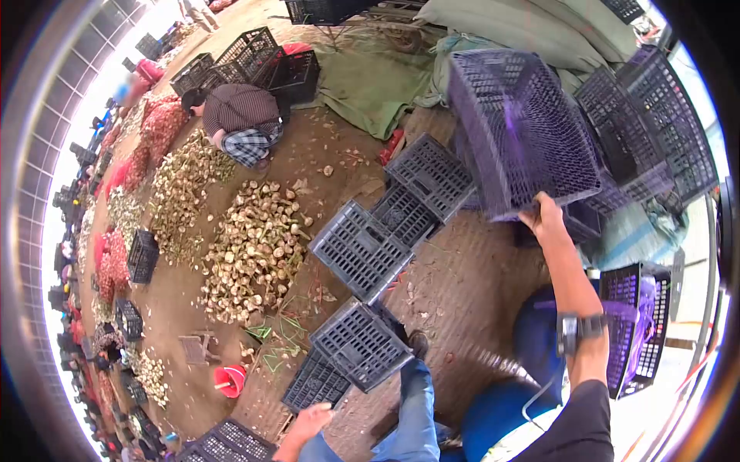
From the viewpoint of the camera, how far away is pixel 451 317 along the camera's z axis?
43.54 inches

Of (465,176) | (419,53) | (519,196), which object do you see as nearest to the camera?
(519,196)

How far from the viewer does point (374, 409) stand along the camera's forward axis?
41.50 inches

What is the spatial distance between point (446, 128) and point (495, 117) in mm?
963

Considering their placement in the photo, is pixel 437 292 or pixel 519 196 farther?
pixel 437 292

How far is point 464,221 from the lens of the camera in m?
1.163

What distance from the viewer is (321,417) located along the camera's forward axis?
433 millimetres

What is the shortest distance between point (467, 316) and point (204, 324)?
176.3 centimetres

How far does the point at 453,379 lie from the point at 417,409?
533 mm

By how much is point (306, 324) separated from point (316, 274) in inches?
10.74

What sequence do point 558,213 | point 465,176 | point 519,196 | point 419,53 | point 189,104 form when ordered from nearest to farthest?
point 558,213, point 519,196, point 465,176, point 189,104, point 419,53

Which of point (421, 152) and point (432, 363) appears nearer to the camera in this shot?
point (421, 152)

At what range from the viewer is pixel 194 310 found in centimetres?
134.7

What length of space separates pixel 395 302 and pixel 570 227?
89.5cm

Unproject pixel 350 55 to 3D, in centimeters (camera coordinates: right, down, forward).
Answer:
(-21.4, -160.5, 163.1)

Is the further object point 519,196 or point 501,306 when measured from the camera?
point 501,306

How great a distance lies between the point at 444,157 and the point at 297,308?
3.349ft

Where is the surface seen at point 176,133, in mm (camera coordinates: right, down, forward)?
(-2081, -1094, 1649)

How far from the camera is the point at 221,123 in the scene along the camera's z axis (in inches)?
42.02

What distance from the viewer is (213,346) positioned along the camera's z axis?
131.2cm

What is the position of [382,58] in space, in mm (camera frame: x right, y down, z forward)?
(65, -1538, 1608)

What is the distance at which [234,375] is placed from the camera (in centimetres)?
111.1

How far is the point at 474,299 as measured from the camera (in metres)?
1.110
